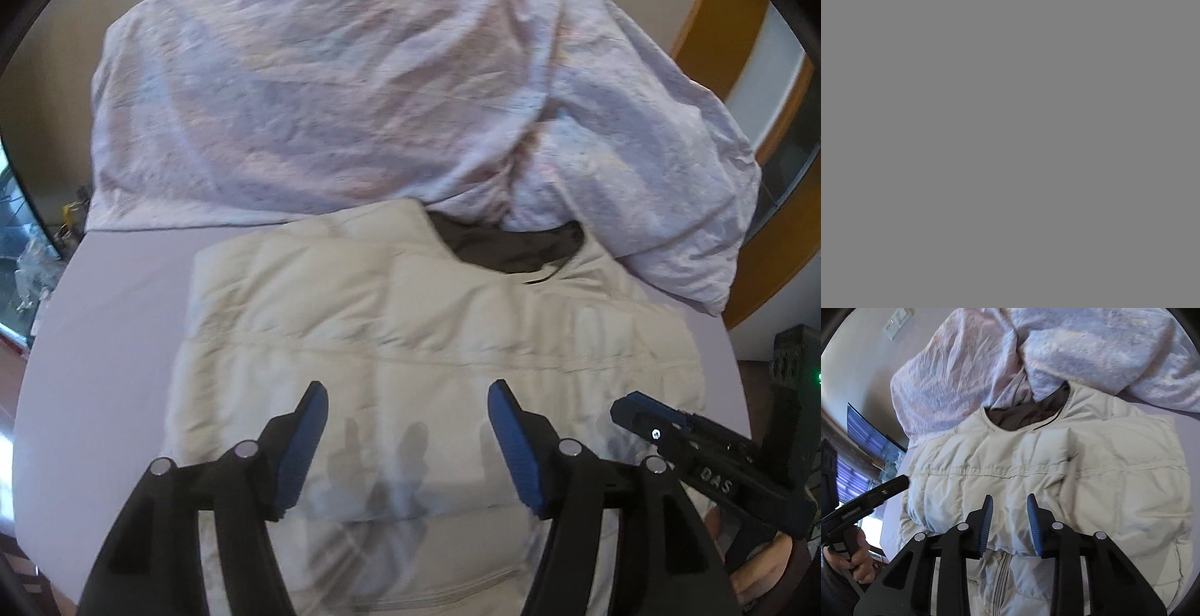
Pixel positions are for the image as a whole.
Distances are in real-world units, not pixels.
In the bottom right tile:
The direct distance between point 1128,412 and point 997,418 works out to 26.7 centimetres.
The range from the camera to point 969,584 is 14.9 centimetres.
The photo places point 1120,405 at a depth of 19.3 centimetres.
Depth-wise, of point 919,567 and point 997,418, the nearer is point 919,567.
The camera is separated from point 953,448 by 22.5 centimetres.
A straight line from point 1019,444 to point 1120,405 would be 20.0 centimetres long.
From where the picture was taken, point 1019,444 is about 18.7 centimetres away.
